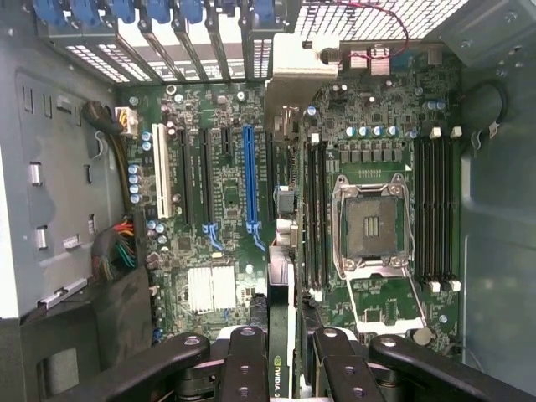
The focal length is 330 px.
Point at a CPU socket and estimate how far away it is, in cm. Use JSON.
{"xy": [371, 229], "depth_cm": 32.3}
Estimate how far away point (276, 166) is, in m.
0.31
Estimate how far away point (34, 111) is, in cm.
19.4
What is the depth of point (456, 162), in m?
0.32
